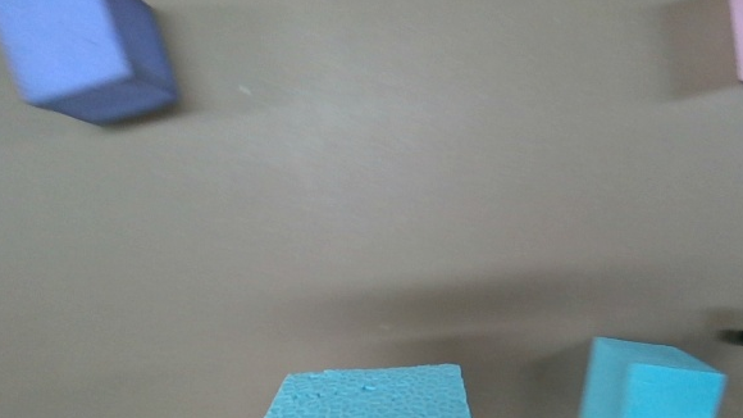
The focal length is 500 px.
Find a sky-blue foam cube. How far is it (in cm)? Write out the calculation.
Location: (651, 400)
Endpoints: (584, 391), (715, 416)
Size in the image = √((715 − 584)² + (416 − 391)²) = 133 px
True size ≈ 8.1 cm
Depth = focal length × true size / size in the image = 500 × 8.1 / 133 = 30.5 cm
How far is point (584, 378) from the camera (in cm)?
35.4
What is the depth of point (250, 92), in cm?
31.7
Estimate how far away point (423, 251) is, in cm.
33.7
